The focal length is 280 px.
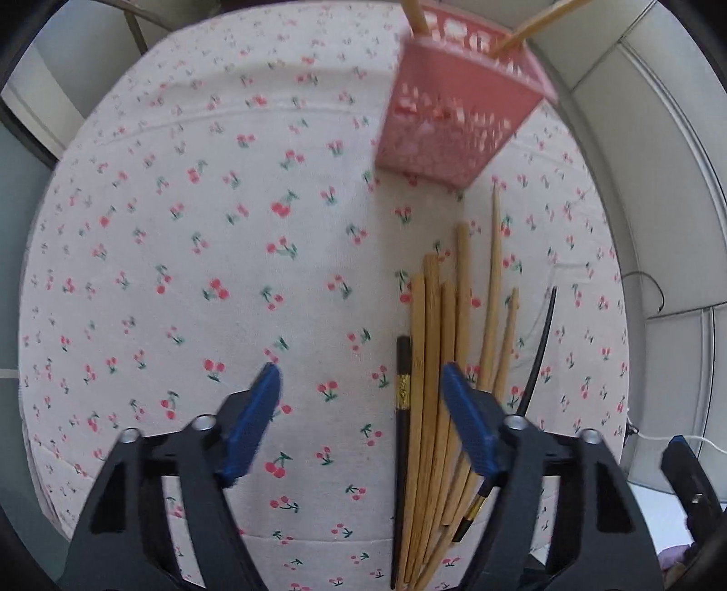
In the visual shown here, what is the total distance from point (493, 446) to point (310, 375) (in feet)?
0.348

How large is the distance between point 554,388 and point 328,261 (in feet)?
0.611

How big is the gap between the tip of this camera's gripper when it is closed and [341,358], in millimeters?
25

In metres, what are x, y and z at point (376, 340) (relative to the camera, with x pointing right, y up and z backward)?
(0.008, -0.025, -0.157)

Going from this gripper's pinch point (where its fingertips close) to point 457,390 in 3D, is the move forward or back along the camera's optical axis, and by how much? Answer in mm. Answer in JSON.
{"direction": "back", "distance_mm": 35}

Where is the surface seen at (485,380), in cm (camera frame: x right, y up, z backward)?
(7.6, -5.2, -15.7)

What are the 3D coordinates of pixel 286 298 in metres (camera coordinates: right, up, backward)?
(-0.043, -0.001, -0.154)

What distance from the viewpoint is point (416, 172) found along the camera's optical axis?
174 mm

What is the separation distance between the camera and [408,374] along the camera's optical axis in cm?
15.2

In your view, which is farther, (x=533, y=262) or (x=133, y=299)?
(x=533, y=262)

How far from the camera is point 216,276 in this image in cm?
15.0

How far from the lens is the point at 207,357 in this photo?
142 millimetres

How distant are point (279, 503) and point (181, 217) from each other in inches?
7.62

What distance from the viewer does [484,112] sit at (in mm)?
107

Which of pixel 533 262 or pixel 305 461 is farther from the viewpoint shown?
pixel 533 262

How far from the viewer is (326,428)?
14.5 cm

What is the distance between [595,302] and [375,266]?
201 mm

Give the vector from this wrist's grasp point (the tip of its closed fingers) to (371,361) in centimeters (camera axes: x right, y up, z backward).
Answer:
(0.5, -0.1, -2.4)

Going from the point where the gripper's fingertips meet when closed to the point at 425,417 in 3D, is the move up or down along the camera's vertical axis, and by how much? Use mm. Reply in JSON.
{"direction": "down", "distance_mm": 35}

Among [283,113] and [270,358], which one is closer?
[270,358]

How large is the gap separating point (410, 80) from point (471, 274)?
0.397 feet

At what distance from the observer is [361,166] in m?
0.175

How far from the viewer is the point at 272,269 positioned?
6.13 inches

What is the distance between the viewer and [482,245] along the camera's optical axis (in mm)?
176

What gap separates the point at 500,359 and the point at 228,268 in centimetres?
17.9
